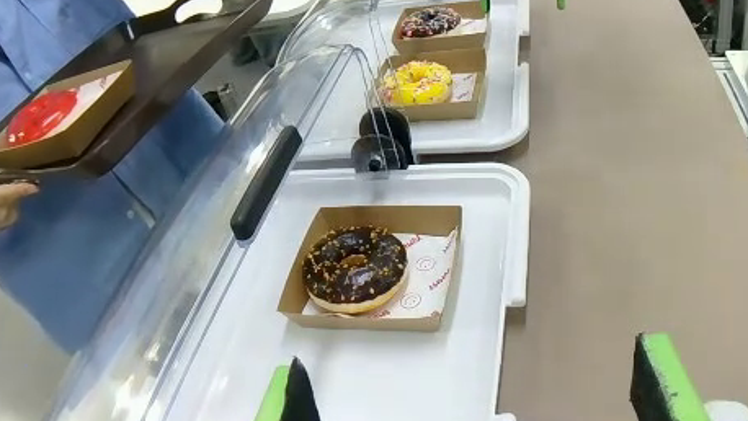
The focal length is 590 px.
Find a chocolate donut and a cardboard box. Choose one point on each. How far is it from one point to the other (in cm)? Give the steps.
Chocolate donut: at (356, 270), depth ~ 50.7 cm
Cardboard box: at (428, 221), depth ~ 55.3 cm
Gap across the image ~ 7.4 cm
Depth gap = 55.3 - 50.7 = 4.6 cm
Straight-line distance = sqrt(gap across the image**2 + depth gap**2) = sqrt(7.4**2 + 4.6**2) = 8.7 cm
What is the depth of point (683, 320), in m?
0.443
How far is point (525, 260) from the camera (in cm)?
48.8
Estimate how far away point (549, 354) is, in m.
0.444
